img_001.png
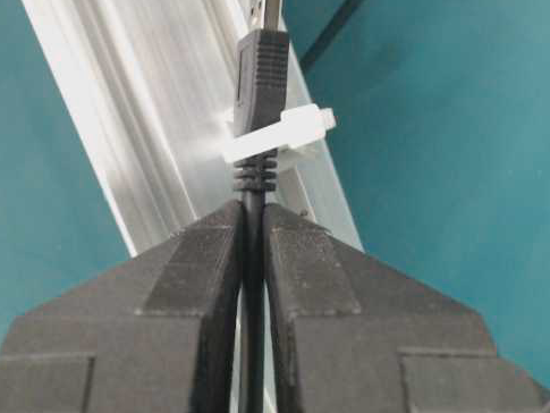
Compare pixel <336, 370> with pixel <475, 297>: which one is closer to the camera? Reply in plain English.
Pixel <336, 370>, I think.

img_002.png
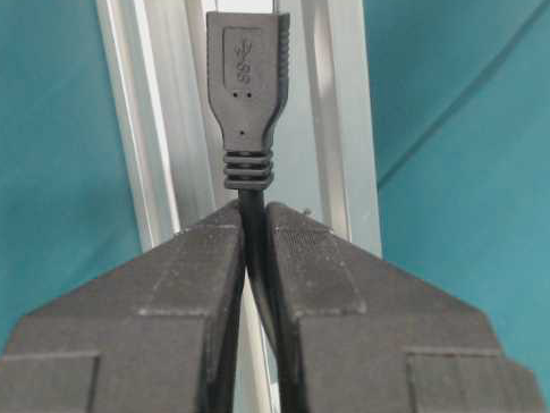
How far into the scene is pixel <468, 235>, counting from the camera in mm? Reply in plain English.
Somewhere near 267 millimetres.

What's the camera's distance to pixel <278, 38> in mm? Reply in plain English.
Approximately 143 millimetres.

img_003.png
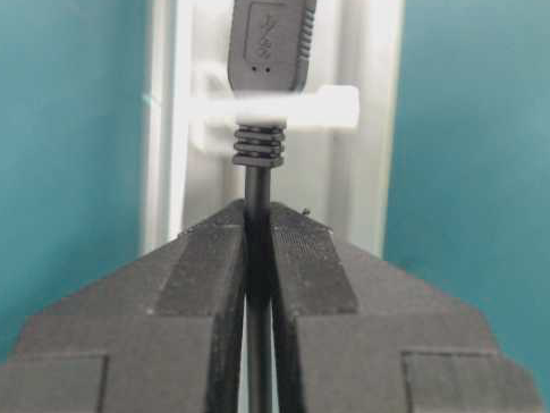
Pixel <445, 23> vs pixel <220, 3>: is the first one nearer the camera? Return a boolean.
false

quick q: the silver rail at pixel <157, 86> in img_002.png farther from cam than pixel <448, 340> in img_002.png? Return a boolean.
true

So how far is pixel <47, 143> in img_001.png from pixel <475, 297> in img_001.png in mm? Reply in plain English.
Roughly 149 millimetres in a straight line.

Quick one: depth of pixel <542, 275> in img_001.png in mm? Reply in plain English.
Maybe 260 millimetres.

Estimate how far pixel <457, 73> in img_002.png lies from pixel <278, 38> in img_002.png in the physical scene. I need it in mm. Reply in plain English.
Roughly 120 millimetres.

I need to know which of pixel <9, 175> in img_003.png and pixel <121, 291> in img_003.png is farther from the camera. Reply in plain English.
Pixel <9, 175> in img_003.png is more distant.

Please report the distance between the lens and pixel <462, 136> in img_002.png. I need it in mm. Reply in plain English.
254 millimetres.

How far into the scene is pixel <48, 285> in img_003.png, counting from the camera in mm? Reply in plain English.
Roughly 190 millimetres from the viewpoint.

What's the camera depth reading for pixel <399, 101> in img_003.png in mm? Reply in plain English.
It's about 224 millimetres away.

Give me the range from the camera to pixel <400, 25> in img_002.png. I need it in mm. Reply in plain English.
Depth: 229 millimetres.

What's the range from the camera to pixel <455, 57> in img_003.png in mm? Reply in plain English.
The depth is 230 millimetres.

